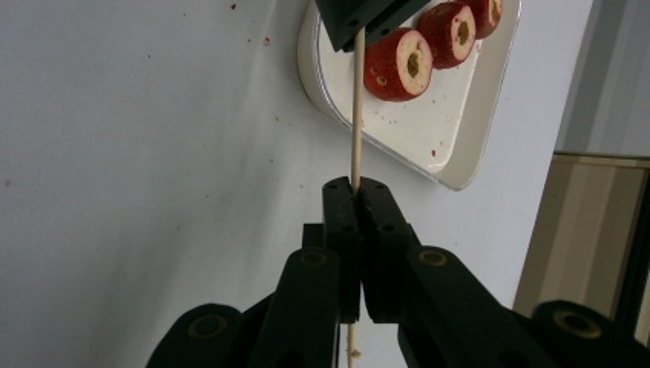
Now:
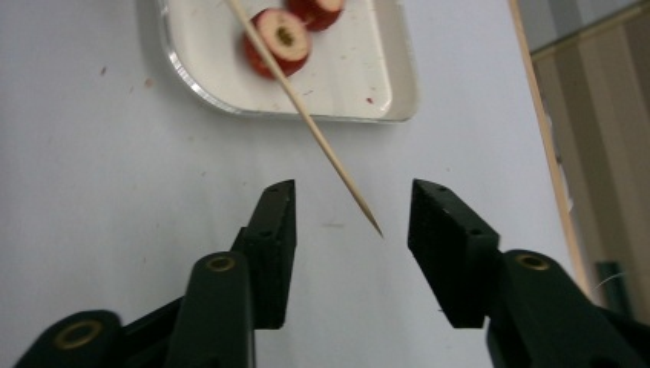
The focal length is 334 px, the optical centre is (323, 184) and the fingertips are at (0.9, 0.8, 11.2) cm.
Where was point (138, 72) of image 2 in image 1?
[266, 26]
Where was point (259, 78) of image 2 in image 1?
[364, 89]
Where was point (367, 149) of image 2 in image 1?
[408, 197]
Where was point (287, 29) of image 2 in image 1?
[418, 58]
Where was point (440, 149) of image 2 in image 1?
[459, 222]
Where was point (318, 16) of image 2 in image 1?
[441, 55]
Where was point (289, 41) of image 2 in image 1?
[414, 71]
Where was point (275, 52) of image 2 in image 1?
[400, 77]
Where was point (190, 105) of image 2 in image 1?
[294, 83]
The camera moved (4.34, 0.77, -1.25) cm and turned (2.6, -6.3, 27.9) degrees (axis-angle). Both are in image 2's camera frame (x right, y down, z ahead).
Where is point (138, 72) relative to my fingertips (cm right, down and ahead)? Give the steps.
Same point in image 1: (266, 26)
Lens distortion: small
Corrected for the turn = (266, 26) rotated by (-2.6, 6.3, -27.9) degrees = (242, 81)
Disparity in x = 242 - 138 = 104 px
Pixels from centre = 242 - 323 = -81 px
Depth = (focal length * move right - pixels from centre * move ahead) / disparity = (334 * 4.34 - (-81) * (-1.25)) / 104 = (1449.56 - 101.25) / 104 = 1348.31 / 104 = 13.0 cm
Right of the camera = (x - centre x) * depth / focal length = (138 - 323) * 13.0 / 334 = -7.2 cm
Down from the camera = (y - centre y) * depth / focal length = (72 - 184) * 13.0 / 334 = -4.4 cm
From the fingertips = (right, down, depth) - fingertips = (-7.2, -4.4, 13.0) - (0.9, 0.8, 11.2) = (-8.1, -5.2, 1.8) cm
Between the fingers? no
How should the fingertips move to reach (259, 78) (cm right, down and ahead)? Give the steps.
Same point in image 1: (364, 89)
Lens distortion: small
Corrected for the turn = (364, 89) rotated by (-2.6, 6.3, -27.9) degrees = (354, 87)
Disparity in x = 354 - 259 = 95 px
Pixels from centre = 354 - 323 = 31 px
Depth = (focal length * move right - pixels from centre * move ahead) / disparity = (334 * 4.34 - 31 * (-1.25)) / 95 = (1449.56 - (-38.75)) / 95 = 1488.31 / 95 = 15.7 cm
Right of the camera = (x - centre x) * depth / focal length = (259 - 323) * 15.7 / 334 = -3.0 cm
Down from the camera = (y - centre y) * depth / focal length = (78 - 184) * 15.7 / 334 = -5.0 cm
From the fingertips = (right, down, depth) - fingertips = (-3.0, -5.0, 15.7) - (0.9, 0.8, 11.2) = (-3.9, -5.8, 4.5) cm
Between the fingers? no
